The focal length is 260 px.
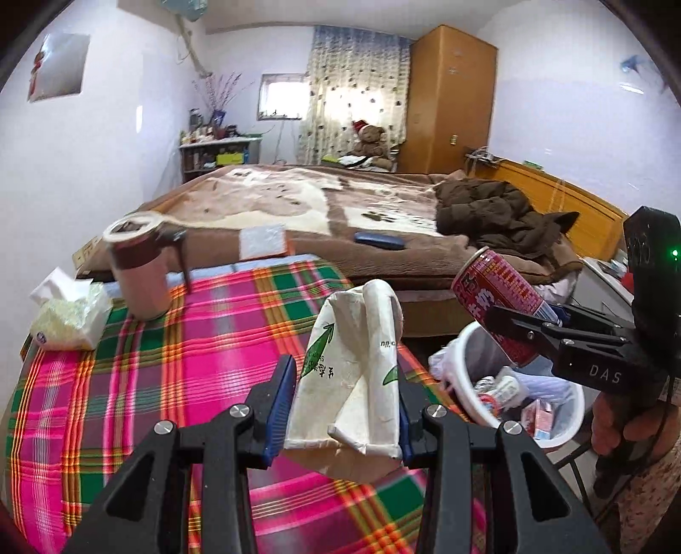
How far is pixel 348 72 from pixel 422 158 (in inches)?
46.26

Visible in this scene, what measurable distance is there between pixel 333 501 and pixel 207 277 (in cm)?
36.6

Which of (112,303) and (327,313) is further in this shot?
(112,303)

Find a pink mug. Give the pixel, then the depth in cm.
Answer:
[138, 272], 25.9 cm

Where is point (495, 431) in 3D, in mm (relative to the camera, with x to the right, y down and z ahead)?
(53, 45, 67)

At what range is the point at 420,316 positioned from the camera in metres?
0.682

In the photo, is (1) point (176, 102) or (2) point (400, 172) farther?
(2) point (400, 172)

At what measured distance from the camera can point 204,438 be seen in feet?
0.199

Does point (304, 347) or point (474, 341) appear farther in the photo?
point (474, 341)

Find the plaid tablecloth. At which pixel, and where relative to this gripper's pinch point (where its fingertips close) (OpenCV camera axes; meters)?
[170,375], offset (-0.186, 0.054, 0.111)

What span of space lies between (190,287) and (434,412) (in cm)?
34.7

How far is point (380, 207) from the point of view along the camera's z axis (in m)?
1.081

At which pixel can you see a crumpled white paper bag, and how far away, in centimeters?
(357,370), 10.0 centimeters

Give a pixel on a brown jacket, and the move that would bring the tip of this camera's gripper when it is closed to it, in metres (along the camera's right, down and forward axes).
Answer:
(498, 212), offset (0.597, -0.341, 0.673)

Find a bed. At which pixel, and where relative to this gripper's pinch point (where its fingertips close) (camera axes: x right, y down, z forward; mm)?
(340, 212), offset (15, -340, 806)

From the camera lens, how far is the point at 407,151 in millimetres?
2150

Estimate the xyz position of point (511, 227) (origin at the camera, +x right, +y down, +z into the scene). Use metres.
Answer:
(0.650, -0.252, 0.795)

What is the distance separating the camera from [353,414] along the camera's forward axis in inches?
3.26

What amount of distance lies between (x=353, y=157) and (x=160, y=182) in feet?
5.656

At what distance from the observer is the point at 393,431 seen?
0.073m

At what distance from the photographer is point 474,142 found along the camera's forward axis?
1665 millimetres

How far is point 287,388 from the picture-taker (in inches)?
3.73

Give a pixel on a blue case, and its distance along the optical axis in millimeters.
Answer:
(379, 240), 730 millimeters
